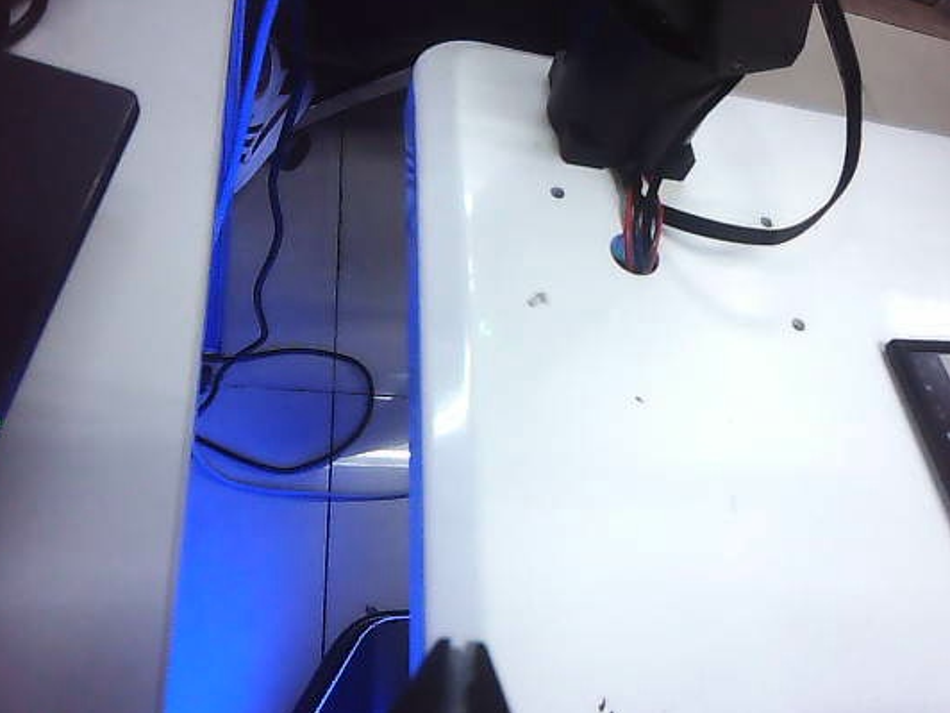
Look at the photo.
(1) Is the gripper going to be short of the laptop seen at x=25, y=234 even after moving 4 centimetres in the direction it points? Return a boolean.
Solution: true
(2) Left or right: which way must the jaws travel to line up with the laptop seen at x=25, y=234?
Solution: left
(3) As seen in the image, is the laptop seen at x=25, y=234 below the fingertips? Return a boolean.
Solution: false
